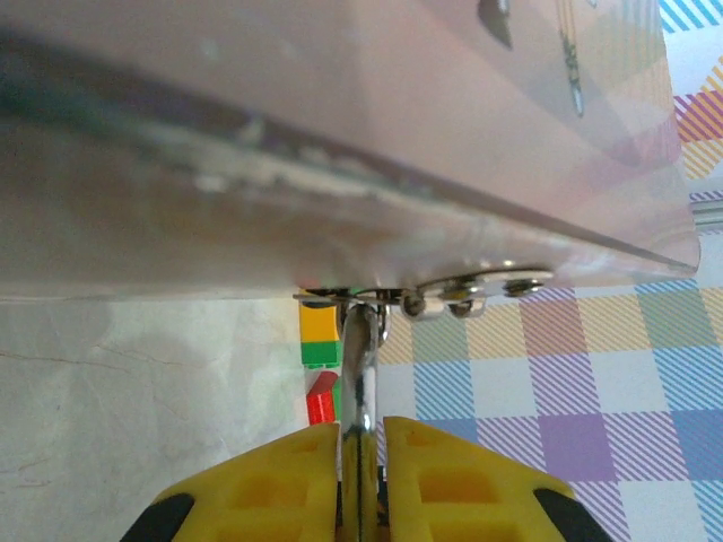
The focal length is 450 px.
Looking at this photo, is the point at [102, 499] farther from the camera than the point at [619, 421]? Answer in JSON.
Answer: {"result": false}
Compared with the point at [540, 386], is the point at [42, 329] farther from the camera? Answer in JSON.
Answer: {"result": false}
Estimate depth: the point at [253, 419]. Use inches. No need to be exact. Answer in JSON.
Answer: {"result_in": 11}
